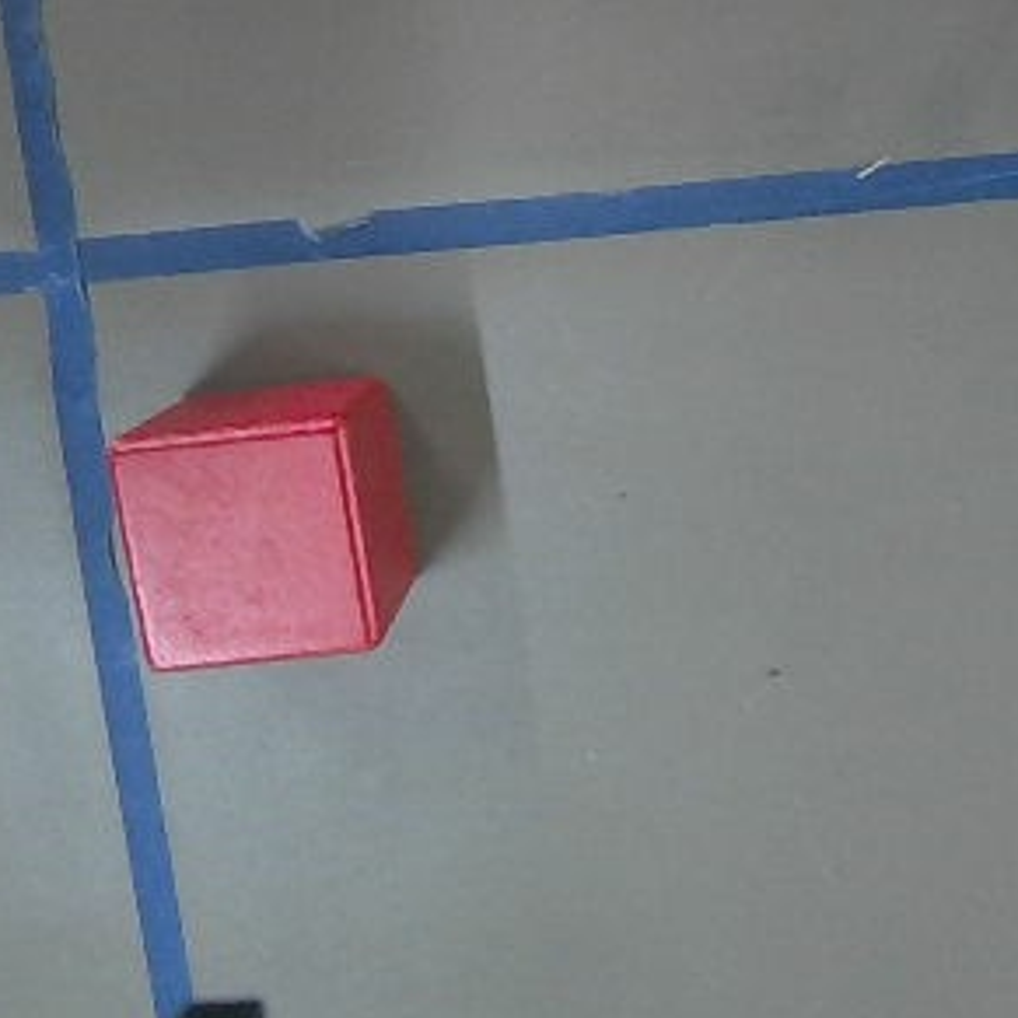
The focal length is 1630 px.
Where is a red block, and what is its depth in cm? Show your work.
Location: (264, 502)
Edges: (127, 542), (408, 507)
Apparent size = √((408 - 127)² + (542 - 507)²) = 283 px
True size ≈ 6.1 cm
Depth = focal length · true size / apparent size = 1630 · 6.1 / 283 = 35.1 cm
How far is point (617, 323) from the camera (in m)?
0.364
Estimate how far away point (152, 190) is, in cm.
36.1
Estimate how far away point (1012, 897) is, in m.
0.388
